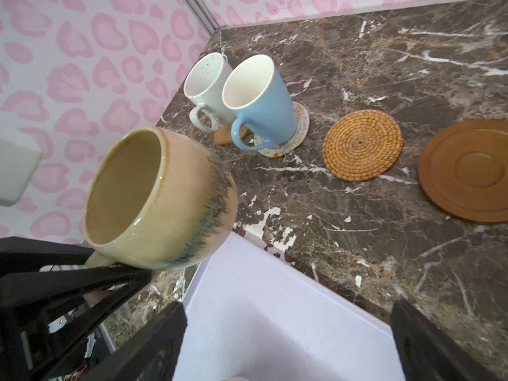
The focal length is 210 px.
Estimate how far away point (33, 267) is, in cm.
13.5
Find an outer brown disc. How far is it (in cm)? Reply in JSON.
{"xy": [486, 168], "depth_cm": 22.3}
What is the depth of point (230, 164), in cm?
40.9
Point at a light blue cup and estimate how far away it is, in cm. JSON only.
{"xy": [249, 78], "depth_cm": 31.3}
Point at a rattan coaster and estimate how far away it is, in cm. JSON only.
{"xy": [363, 140], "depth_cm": 29.8}
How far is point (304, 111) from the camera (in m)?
0.364
